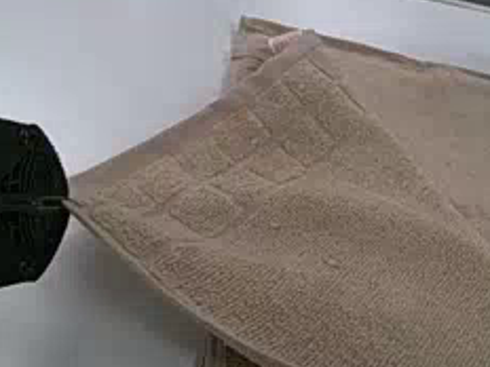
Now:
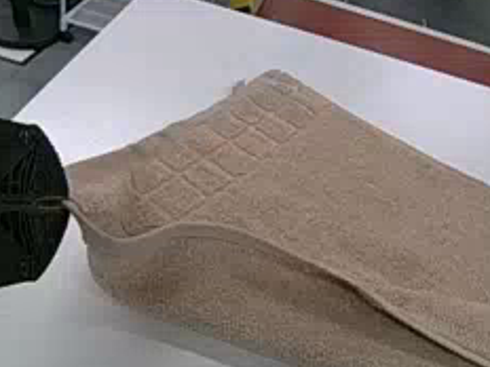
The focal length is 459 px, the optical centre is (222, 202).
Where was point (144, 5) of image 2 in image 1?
out of view
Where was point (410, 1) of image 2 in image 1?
out of view
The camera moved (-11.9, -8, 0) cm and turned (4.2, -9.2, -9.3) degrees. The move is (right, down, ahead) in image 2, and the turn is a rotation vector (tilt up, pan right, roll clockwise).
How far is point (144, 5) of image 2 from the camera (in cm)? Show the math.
In image 1: out of view, so can't triangulate
Depth: about 50.2 cm
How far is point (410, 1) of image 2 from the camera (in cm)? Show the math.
In image 1: out of view, so can't triangulate
Depth: about 324.1 cm
